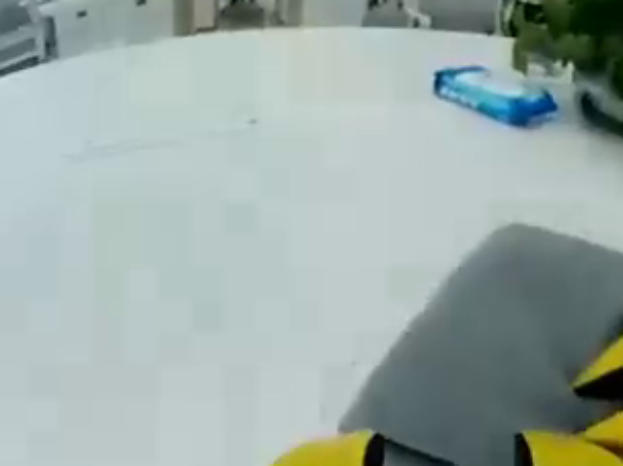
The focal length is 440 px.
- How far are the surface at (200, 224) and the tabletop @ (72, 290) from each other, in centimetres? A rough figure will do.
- about 12 centimetres
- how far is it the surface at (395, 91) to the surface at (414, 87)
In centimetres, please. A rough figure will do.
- about 4 centimetres
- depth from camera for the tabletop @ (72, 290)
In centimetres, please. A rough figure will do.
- about 30 centimetres
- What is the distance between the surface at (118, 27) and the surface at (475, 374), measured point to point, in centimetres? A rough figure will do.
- about 275 centimetres
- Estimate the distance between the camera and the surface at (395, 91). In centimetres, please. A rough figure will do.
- about 63 centimetres
